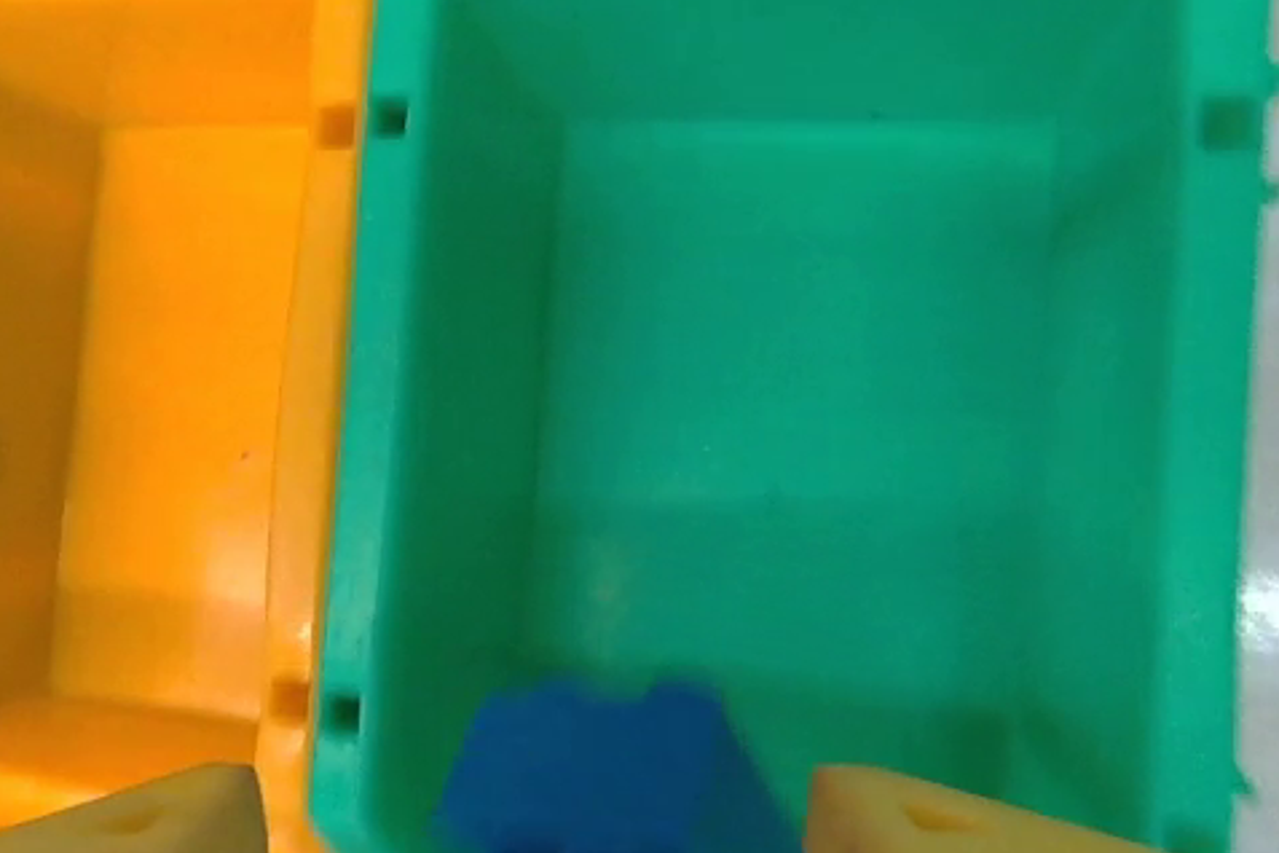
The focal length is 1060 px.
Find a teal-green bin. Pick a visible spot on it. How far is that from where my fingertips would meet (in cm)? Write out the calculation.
Where the fingertips would meet: pixel (535, 817), depth ≈ 9.3 cm
Teal-green bin: pixel (811, 218), depth ≈ 21.5 cm
Forward = object depth − fingertip depth = 21.5 − 9.3 = 12.2 cm
Right of the fingertips ≈ 5.7 cm
Down from the fingertips ≈ -7.6 cm
Distance = √(forward² + right² + down²) = √(12.2² + 5.7² + (-7.6)²) = 15.5 cm
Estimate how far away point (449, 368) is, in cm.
17.3
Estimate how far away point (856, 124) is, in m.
0.21
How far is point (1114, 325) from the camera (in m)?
0.15
